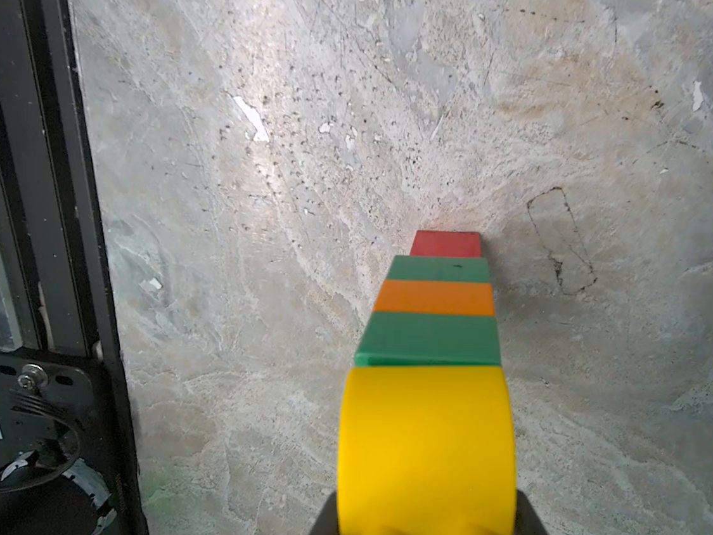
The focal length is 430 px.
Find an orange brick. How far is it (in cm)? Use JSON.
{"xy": [438, 298], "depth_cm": 11.7}
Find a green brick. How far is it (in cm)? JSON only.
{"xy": [405, 337], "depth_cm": 10.0}
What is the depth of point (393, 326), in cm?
10.5
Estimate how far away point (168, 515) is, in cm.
31.1
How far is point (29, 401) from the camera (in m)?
0.265
